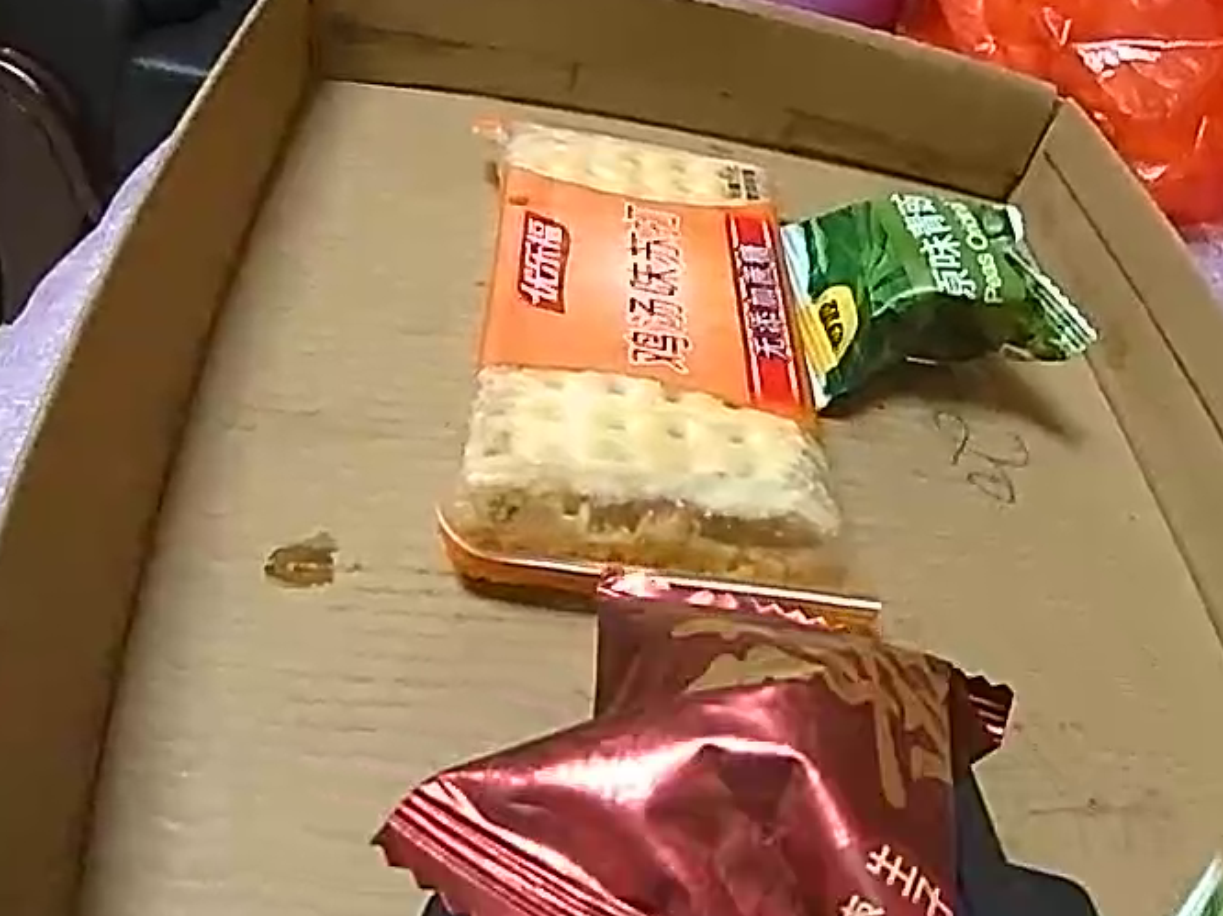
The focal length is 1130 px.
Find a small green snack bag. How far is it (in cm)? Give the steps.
Position in the image: (920, 290)
Edges: (917, 193), (953, 364)
Span in the image = √((953 - 917)² + (364 - 193)²) = 175 px
Actual span ≈ 3.5 cm
Distance from the camera = focal length · actual span / span in the image = 1130 · 3.5 / 175 = 22.6 cm
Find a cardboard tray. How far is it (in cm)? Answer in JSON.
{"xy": [30, 538], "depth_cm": 11.5}
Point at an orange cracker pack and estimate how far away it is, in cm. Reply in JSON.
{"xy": [645, 373], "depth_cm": 17.4}
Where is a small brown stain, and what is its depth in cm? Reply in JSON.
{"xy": [305, 560], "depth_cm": 16.0}
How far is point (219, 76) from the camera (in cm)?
18.2
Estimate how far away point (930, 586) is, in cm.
19.1
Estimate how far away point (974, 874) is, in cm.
9.4
